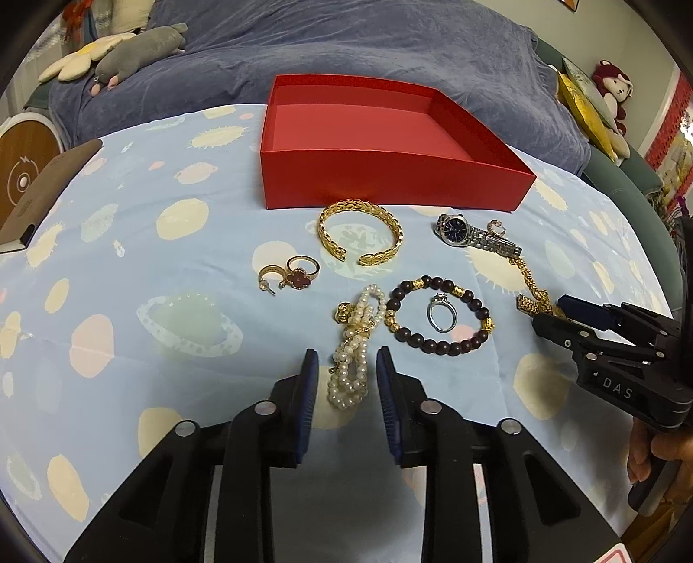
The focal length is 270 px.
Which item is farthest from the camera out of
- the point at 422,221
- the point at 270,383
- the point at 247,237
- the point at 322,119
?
the point at 322,119

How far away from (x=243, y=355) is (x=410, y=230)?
143 mm

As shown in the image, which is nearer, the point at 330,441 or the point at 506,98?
the point at 330,441

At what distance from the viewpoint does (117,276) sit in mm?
138

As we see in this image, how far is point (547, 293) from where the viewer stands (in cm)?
18.3

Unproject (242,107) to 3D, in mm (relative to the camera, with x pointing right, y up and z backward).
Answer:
(-150, 262, -296)

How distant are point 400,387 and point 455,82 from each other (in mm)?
951

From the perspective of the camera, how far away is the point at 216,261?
156 mm

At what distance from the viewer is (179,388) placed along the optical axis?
11.3 cm

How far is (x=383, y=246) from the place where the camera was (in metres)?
0.18

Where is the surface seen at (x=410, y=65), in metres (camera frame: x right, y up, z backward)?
(0.195, 0.705, -0.601)

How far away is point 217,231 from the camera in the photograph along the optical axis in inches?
6.65

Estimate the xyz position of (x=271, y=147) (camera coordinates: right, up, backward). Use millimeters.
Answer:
(-74, 139, -225)

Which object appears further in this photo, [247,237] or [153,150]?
[153,150]

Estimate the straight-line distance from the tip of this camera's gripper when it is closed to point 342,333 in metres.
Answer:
0.02

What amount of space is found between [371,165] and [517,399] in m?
0.18

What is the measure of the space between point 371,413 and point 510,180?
8.59 inches

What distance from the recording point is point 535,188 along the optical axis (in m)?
0.29

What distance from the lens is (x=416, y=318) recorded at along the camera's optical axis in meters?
0.15

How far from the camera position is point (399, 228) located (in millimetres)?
184

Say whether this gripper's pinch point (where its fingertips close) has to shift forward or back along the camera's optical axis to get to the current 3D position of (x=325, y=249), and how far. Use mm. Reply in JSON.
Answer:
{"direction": "forward", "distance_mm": 42}

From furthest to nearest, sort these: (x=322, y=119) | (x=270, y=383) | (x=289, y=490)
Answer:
(x=322, y=119)
(x=270, y=383)
(x=289, y=490)

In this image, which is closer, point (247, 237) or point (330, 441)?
point (330, 441)

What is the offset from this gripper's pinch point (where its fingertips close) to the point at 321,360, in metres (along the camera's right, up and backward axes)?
(-0.014, -0.001, -0.003)

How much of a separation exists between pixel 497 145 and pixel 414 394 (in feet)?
0.92

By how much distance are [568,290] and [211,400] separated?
0.968 feet

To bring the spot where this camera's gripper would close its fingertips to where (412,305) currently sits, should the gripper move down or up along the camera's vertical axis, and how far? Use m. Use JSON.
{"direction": "up", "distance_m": 0.026}
